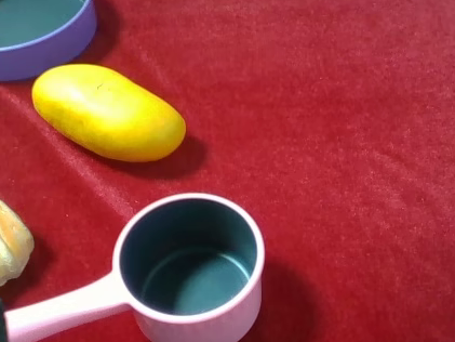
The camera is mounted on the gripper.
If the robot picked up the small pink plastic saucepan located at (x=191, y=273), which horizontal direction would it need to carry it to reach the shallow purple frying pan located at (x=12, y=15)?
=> left
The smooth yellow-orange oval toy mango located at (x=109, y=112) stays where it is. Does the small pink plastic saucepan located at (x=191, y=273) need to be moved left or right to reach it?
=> left
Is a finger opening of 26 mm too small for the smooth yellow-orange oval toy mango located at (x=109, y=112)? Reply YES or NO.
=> YES
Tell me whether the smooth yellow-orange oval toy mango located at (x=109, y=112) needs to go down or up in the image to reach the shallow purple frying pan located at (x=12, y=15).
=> up
